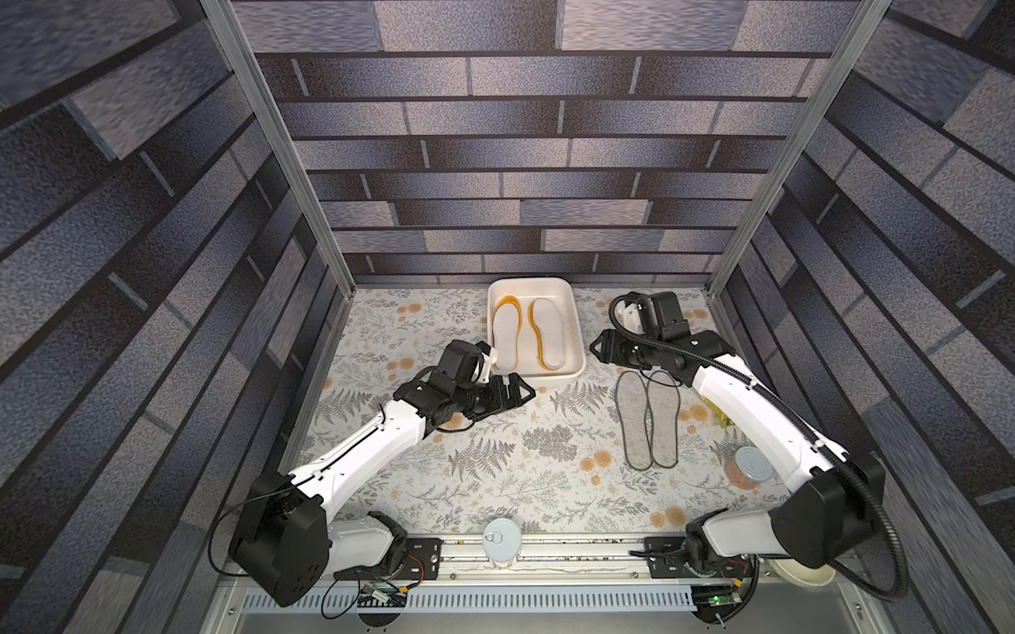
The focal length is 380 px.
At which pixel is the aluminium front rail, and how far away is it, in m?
(582, 556), 0.773 m
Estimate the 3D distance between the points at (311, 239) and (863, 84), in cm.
131.1
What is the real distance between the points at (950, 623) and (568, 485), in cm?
62.4
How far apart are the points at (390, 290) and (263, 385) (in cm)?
46.5
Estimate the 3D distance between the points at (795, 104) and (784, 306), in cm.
45.9
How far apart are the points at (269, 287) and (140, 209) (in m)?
0.33
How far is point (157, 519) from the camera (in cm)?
60.1
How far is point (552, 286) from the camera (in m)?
1.19
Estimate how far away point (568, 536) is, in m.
0.79
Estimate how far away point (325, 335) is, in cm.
115.9
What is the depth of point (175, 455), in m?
0.63
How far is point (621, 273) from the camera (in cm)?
124.7
